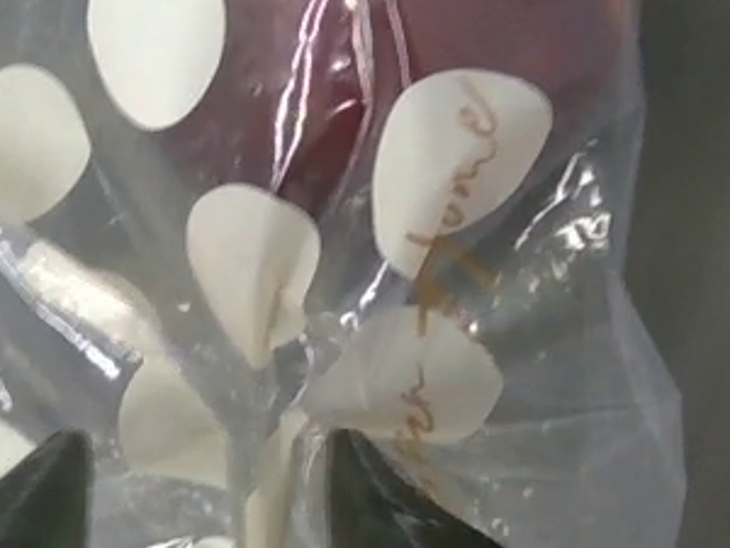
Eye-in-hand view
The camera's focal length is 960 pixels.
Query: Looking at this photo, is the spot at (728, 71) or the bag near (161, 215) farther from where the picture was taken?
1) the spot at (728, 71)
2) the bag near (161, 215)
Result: 1
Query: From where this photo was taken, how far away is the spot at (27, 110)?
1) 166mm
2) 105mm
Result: 1
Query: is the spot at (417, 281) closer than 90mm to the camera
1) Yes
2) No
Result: 2
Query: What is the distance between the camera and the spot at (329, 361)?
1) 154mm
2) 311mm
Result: 1
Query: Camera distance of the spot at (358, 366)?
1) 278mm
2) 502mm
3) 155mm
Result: 3
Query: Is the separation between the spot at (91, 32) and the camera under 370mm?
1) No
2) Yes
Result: 2
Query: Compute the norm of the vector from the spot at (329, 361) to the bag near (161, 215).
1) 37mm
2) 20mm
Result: 1
